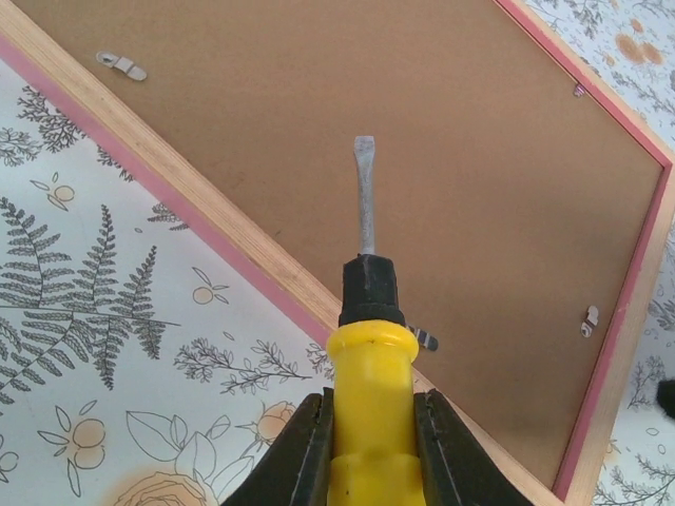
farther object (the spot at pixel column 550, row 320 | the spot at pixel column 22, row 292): The spot at pixel column 550, row 320
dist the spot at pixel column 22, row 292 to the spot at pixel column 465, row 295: 205 millimetres
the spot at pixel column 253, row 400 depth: 199 millimetres
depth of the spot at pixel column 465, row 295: 250 millimetres
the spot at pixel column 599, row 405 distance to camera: 248 millimetres
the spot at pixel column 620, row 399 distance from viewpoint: 256 millimetres
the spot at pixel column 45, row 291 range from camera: 186 millimetres
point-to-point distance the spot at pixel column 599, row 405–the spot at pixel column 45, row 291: 279 millimetres
